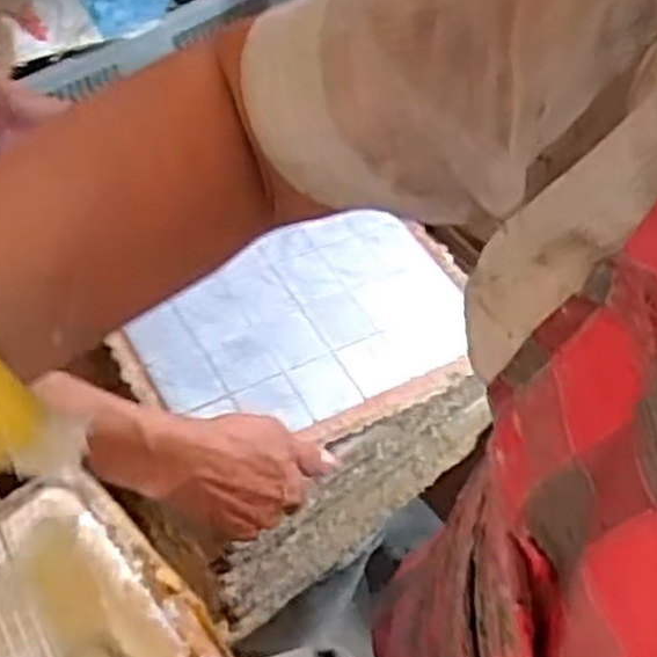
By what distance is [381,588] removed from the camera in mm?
1330

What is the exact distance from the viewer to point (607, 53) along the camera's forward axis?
240mm

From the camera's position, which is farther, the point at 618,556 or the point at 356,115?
the point at 356,115

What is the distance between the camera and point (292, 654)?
1275 millimetres

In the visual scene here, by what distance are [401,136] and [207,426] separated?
376 mm

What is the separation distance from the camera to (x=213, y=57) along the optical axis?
316 millimetres

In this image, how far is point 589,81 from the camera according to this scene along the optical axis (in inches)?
9.77

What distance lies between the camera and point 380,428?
0.798 m

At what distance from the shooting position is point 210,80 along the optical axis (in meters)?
0.311

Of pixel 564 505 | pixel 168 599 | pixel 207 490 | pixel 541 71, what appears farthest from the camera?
pixel 207 490

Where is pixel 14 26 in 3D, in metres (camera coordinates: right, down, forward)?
(-0.447, -0.430, 1.224)

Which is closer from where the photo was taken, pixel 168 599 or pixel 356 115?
pixel 356 115

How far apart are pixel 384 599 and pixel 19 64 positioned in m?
0.916

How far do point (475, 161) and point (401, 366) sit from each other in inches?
20.36

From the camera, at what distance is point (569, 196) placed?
0.893 ft

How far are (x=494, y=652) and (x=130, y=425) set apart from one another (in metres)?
0.274

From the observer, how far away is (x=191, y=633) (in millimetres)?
523

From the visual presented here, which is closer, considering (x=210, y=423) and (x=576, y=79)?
(x=576, y=79)

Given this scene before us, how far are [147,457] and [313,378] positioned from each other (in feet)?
0.673

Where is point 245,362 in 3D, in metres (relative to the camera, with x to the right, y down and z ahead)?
(-0.070, 0.027, 0.768)

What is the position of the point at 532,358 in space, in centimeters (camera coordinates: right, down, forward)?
(6.6, 0.9, 30.8)

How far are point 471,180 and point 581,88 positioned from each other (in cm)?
5.7

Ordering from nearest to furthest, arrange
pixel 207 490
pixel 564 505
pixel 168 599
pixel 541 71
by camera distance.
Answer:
1. pixel 541 71
2. pixel 564 505
3. pixel 168 599
4. pixel 207 490
